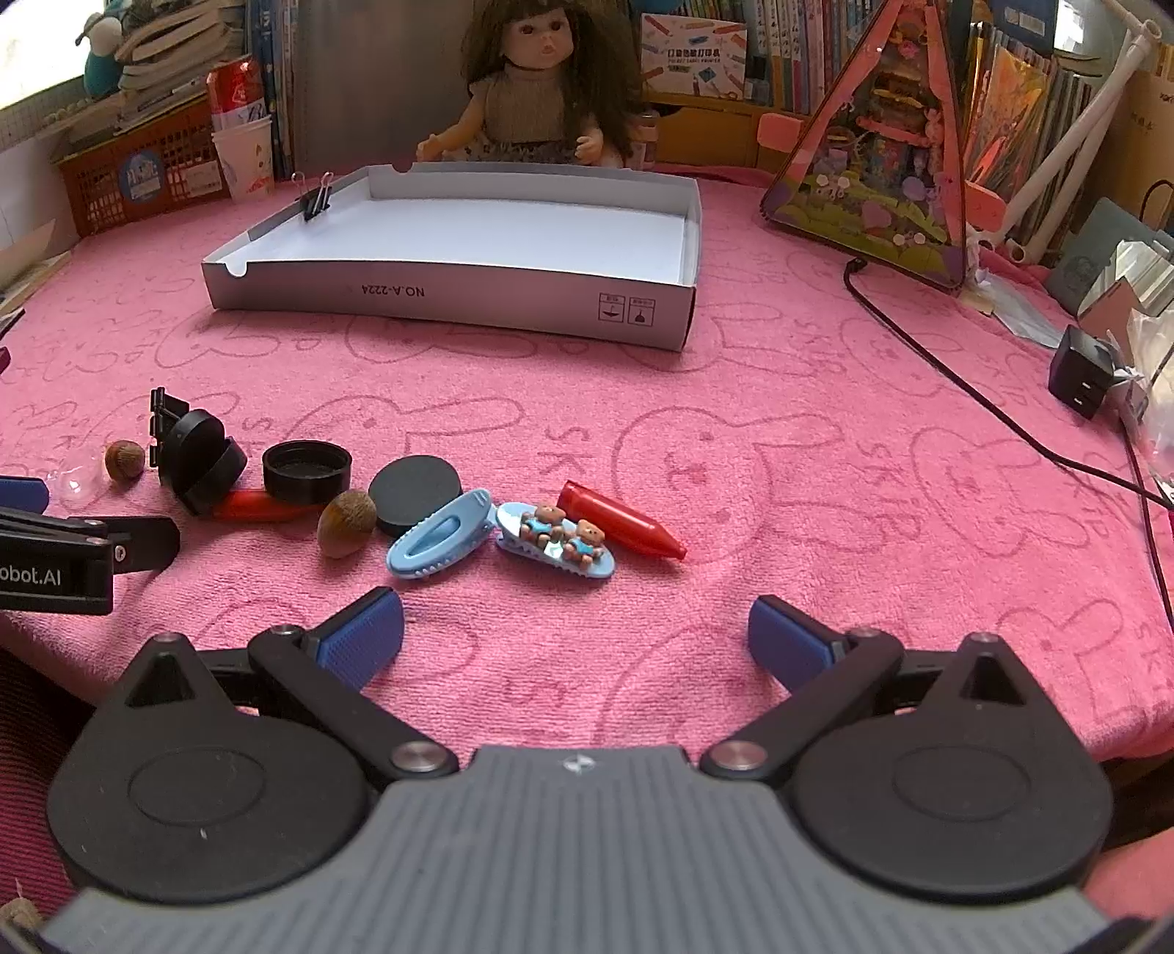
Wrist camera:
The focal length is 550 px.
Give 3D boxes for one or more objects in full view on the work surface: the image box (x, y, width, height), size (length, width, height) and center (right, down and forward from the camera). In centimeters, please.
1. brown nut: [317, 490, 59, 68]; [2.2, 1.3, 1.8]; [-7.7, 1.8, 16.5] cm
2. blue hair clip: [387, 489, 108, 89]; [3.6, 1.4, 1.7]; [-4.5, 2.0, 16.5] cm

